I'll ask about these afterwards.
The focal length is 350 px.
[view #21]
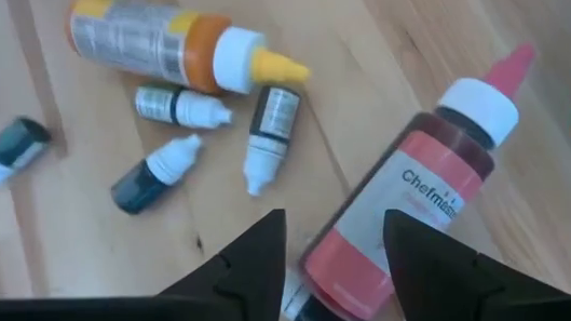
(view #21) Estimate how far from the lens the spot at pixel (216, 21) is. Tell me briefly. 15.4 cm.
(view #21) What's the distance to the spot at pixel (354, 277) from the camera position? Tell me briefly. About 11.9 cm from the camera.
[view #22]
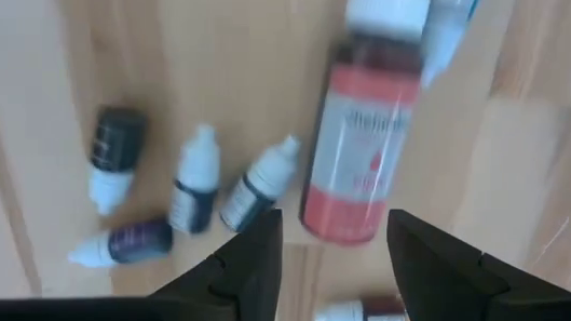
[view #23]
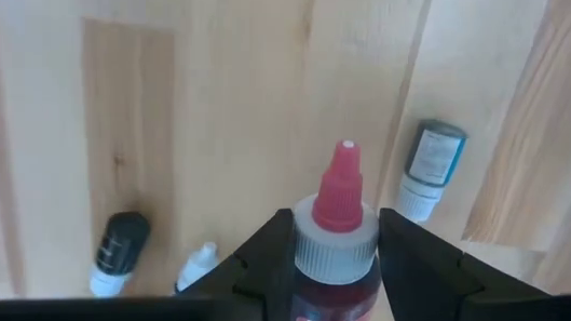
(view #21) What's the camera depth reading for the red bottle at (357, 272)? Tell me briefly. The camera is 11.8 cm from the red bottle at (357, 272).
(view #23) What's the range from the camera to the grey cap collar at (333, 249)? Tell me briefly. Looks like 9.0 cm.
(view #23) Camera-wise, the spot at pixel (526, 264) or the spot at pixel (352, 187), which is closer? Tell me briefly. Closer: the spot at pixel (352, 187)
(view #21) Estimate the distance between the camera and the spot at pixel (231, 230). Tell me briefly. 16.8 cm.
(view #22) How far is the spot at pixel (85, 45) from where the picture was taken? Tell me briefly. 14.3 cm from the camera.
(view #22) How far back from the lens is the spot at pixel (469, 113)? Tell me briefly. Depth: 15.1 cm.
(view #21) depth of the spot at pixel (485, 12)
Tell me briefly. It's about 15.1 cm away.
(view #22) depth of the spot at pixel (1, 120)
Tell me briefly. The depth is 15.6 cm.
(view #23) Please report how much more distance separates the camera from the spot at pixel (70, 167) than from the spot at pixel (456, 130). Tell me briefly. 2.5 cm, approximately.
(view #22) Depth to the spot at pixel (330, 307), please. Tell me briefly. The depth is 19.6 cm.
